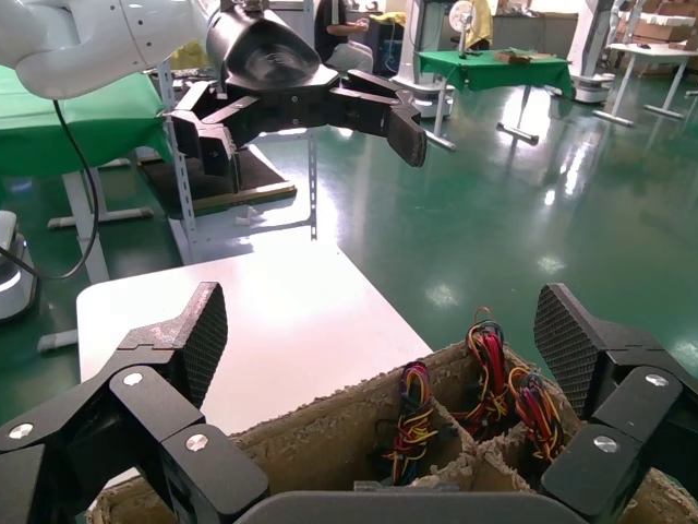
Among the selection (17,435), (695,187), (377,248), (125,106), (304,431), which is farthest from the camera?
(695,187)

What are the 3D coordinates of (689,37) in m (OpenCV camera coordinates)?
(4.004, -2.634, 5.565)

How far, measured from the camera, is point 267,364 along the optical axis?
0.825 metres

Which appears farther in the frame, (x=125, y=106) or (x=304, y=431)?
(x=125, y=106)

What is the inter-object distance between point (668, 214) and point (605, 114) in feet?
7.188

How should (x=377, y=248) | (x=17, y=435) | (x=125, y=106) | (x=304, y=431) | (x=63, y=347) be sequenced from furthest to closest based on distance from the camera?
(x=377, y=248) > (x=63, y=347) > (x=125, y=106) > (x=304, y=431) > (x=17, y=435)

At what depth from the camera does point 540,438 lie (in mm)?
419

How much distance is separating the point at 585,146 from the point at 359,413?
3.961 metres

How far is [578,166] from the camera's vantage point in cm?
341.4

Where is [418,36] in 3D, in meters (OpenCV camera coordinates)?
(0.595, -1.937, 4.097)

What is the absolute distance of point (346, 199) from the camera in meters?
2.946

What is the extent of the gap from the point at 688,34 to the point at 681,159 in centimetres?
310.1

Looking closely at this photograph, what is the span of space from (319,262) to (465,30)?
442.0 cm

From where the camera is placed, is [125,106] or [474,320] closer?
[125,106]

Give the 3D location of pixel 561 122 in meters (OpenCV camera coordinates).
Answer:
(1.916, -1.256, 4.292)

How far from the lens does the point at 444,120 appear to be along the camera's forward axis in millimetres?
4279

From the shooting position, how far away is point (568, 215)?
2.777 meters

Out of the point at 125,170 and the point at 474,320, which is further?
the point at 125,170

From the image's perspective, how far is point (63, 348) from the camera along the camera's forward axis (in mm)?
1703

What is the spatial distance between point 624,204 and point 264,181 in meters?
2.258

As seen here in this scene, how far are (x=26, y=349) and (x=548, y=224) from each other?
2.537 m

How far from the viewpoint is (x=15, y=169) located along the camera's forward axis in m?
1.254

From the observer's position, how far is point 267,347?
2.824ft
